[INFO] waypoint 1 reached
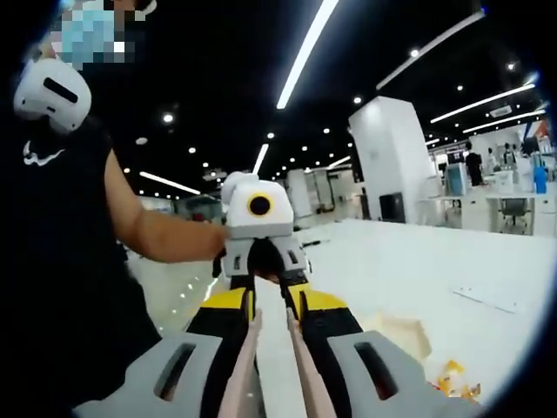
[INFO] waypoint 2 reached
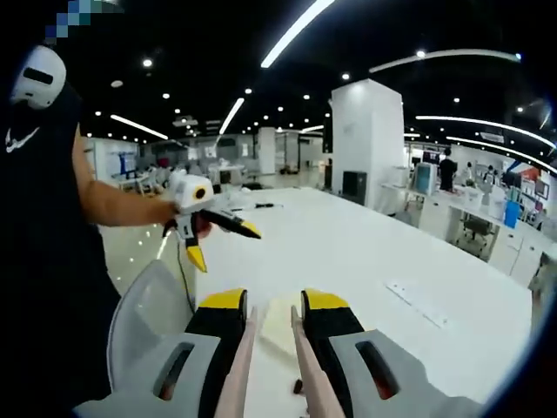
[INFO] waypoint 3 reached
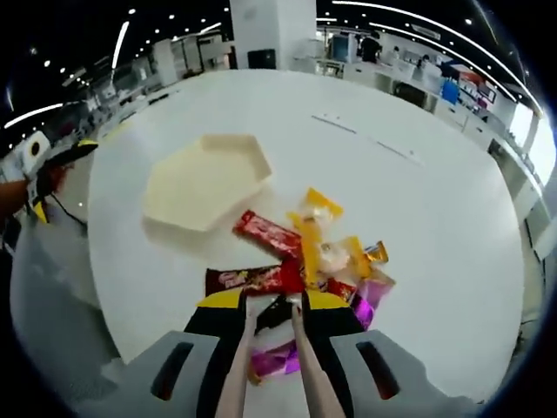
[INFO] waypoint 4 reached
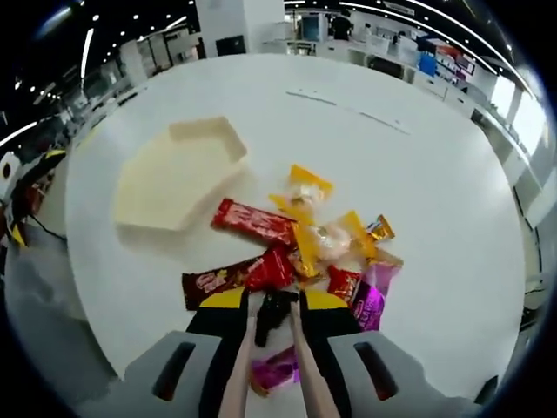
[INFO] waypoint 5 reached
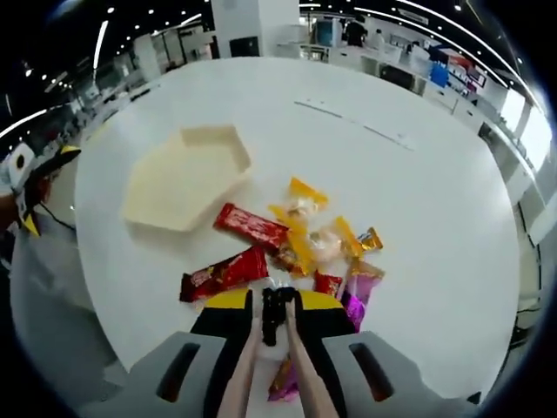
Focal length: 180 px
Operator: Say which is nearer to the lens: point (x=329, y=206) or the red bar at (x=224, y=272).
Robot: the red bar at (x=224, y=272)
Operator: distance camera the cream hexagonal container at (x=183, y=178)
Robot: 25.7 centimeters
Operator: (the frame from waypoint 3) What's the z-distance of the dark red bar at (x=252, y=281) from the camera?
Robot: 16.9 centimeters
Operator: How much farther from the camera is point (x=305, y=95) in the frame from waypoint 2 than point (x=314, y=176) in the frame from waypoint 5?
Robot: 356.6 centimeters
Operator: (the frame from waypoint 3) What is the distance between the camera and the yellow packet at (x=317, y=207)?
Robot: 22.0 centimeters
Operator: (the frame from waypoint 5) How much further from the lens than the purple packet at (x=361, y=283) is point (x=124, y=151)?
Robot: 20.2 centimeters
